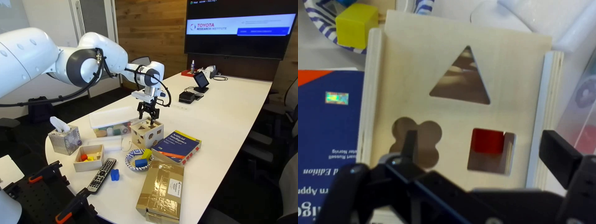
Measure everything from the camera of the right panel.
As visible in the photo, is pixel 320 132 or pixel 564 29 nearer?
pixel 320 132

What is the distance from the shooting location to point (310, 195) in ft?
0.826

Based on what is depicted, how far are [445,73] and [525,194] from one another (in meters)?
0.099

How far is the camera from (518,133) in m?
0.177

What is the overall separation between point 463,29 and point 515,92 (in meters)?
0.061

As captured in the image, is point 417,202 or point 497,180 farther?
point 497,180

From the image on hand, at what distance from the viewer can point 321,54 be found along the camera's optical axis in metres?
0.284

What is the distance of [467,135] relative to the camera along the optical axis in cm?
17.1

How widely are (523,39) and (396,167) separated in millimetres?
130

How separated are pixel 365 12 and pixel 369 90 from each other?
5.60 inches

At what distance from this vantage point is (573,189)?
9.2 centimetres

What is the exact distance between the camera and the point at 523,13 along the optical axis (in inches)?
11.78

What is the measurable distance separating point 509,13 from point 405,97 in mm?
213

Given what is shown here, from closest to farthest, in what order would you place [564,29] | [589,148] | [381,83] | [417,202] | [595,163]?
[417,202], [595,163], [381,83], [589,148], [564,29]

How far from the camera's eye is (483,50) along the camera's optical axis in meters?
0.168

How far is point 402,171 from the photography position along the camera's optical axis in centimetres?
10.6

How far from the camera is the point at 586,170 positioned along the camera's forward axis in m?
0.111

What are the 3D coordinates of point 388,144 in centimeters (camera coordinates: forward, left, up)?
(16.2, 4.3, -2.4)

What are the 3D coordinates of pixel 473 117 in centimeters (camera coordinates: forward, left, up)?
(17.1, -2.0, -0.4)

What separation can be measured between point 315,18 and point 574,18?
0.315 metres

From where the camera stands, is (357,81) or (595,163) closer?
(595,163)

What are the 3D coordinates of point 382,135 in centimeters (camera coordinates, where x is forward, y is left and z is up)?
(16.1, 4.7, -1.7)

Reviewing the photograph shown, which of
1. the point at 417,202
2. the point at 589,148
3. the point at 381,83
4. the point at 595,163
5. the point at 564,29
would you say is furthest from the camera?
the point at 564,29
